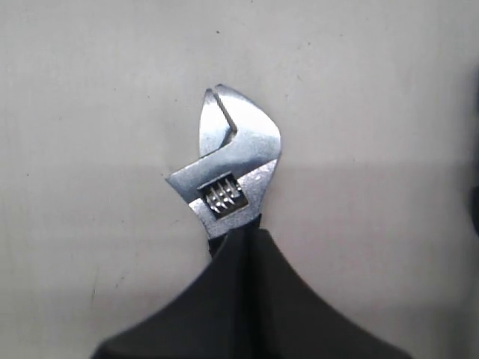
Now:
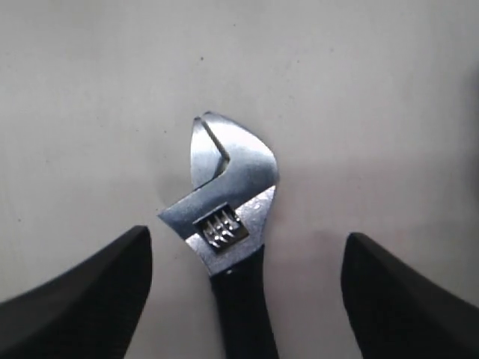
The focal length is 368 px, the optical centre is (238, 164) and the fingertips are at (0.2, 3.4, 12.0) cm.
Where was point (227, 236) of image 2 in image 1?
[228, 203]
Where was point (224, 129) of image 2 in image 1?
[234, 102]
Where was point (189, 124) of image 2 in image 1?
[201, 97]
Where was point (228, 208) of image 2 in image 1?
[231, 177]
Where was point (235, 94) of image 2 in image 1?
[246, 70]
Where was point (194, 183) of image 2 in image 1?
[201, 151]
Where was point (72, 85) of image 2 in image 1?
[88, 47]
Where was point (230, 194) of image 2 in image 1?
[235, 164]
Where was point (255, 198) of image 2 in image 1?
[257, 170]
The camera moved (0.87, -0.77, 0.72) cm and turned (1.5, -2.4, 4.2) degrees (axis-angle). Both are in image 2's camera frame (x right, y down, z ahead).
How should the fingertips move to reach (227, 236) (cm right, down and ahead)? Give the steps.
Same point in image 1: (228, 203)
Lens distortion: small
Corrected for the turn = (228, 203) rotated by (-1.5, 2.4, -4.2) degrees = (247, 213)
Disparity in y = 213 - 236 = -23 px
Pixels from centre = 213 - 164 = 49 px
Depth = (focal length * move down - pixels from centre * move ahead) / disparity = (368 * (-0.77) - 49 * 0.72) / (-23) = (-283.36 - 35.28) / (-23) = -318.64 / (-23) = 13.9 cm
Right of the camera = (x - centre x) * depth / focal length = (227 - 238) * 13.9 / 368 = -0.4 cm
Down from the camera = (y - centre y) * depth / focal length = (236 - 164) * 13.9 / 368 = 2.7 cm
From the fingertips = (right, down, depth) - fingertips = (-0.4, 2.7, 13.9) - (0.2, 3.4, 12.0) = (-0.6, -0.7, 1.9) cm
Would closing now pinch that exact spot? no
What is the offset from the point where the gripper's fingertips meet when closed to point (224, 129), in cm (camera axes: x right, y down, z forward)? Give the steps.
Same point in image 1: (234, 102)
Lens distortion: small
Corrected for the turn = (234, 102) rotated by (-1.5, 2.4, -4.2) degrees = (245, 112)
Disparity in x = 245 - 224 = 21 px
Pixels from centre = 245 - 238 = 7 px
Depth = (focal length * move right - pixels from centre * move ahead) / disparity = (368 * 0.87 - 7 * 0.72) / 21 = (320.16 - 5.04) / 21 = 315.12 / 21 = 15.0 cm
Right of the camera = (x - centre x) * depth / focal length = (224 - 238) * 15.0 / 368 = -0.6 cm
Down from the camera = (y - centre y) * depth / focal length = (129 - 164) * 15.0 / 368 = -1.4 cm
From the fingertips = (right, down, depth) - fingertips = (-0.6, -1.4, 15.0) - (0.2, 3.4, 12.0) = (-0.8, -4.8, 3.0) cm
Would closing now pinch that exact spot? no
